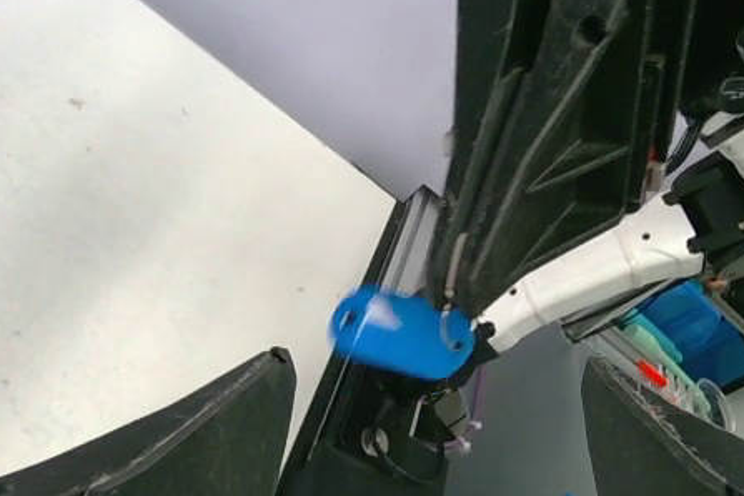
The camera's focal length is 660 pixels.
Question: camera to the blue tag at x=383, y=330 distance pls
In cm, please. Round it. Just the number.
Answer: 16

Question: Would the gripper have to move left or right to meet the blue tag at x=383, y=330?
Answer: left

